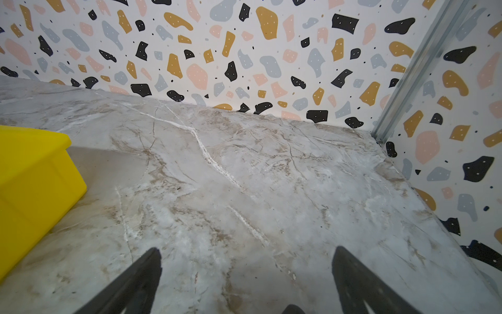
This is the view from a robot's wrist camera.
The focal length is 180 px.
Could you work out how far sideways the hand must move to line up with the yellow bin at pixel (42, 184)? (in metres)
0.201 to the left

Still short of the yellow bin after the jaws advance 0.04 m straight ahead?
yep

